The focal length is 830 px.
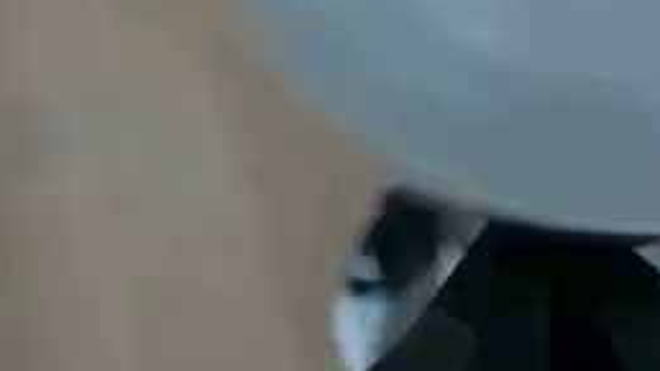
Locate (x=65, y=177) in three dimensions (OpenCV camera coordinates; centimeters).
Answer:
(-8.2, -0.3, 28.0)

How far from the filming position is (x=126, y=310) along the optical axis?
25.9cm

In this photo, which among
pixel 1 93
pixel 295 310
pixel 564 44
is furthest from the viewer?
pixel 1 93

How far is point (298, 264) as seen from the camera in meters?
0.258

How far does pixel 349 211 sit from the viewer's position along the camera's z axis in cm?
26.3

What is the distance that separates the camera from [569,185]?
0.097 m

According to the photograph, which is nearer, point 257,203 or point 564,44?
point 564,44

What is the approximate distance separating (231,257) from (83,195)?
0.053m

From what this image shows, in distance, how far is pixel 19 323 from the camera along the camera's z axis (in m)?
0.262

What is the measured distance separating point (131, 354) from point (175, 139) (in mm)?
68

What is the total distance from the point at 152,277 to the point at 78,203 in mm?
36

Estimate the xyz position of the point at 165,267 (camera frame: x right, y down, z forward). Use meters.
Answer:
(-0.048, 0.023, 0.263)

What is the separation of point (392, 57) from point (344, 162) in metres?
0.164

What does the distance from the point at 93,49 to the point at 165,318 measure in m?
0.101

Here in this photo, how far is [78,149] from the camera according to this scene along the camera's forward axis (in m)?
0.284

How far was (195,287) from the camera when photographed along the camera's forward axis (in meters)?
0.259

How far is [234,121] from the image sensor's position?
0.922 feet

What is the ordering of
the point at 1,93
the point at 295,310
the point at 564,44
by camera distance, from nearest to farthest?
the point at 564,44
the point at 295,310
the point at 1,93

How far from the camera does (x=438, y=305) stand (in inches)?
3.00

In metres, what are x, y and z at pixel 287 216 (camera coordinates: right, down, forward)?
(-0.012, 0.009, 0.265)

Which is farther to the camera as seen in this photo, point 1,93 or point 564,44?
point 1,93

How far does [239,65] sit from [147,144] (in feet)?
0.131
